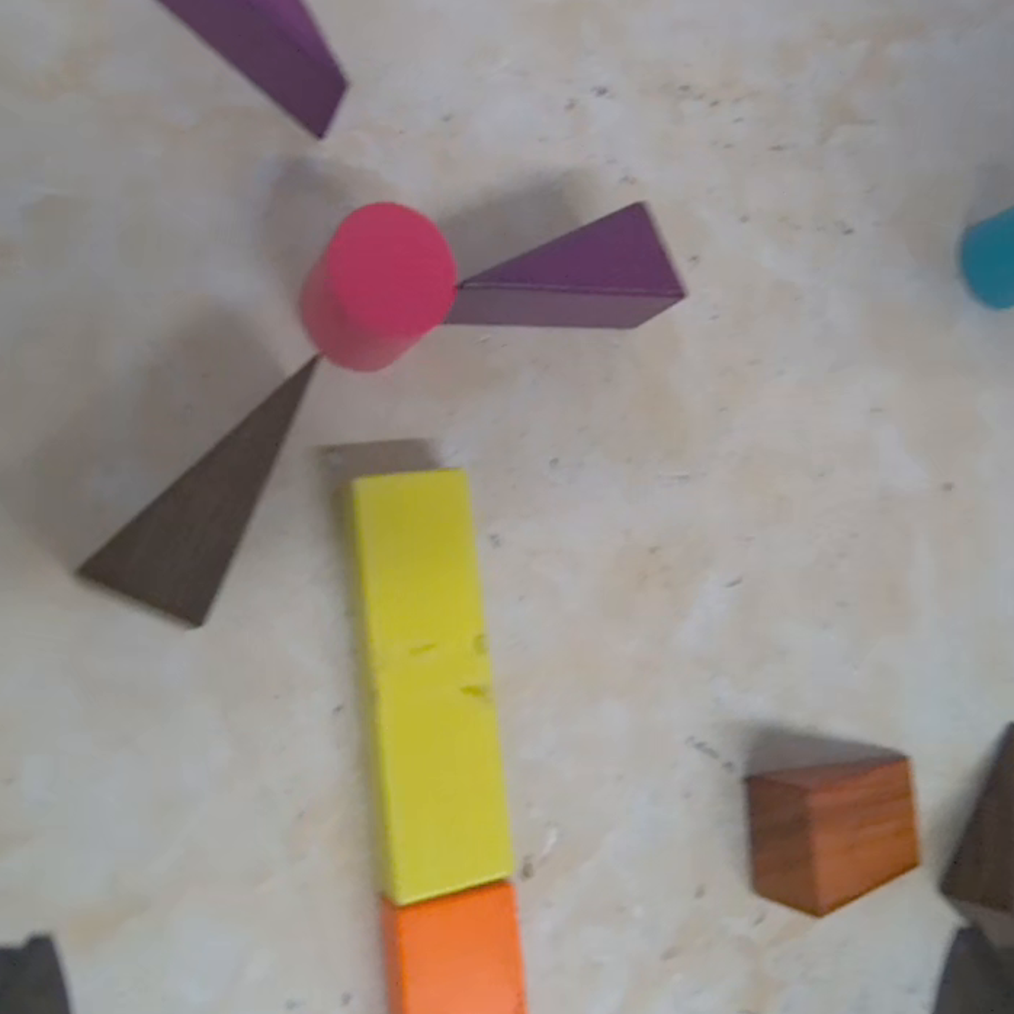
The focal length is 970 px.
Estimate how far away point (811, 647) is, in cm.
27.9
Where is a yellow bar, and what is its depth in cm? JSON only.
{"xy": [416, 532], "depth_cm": 22.5}
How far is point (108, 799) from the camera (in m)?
0.205
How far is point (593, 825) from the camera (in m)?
0.244
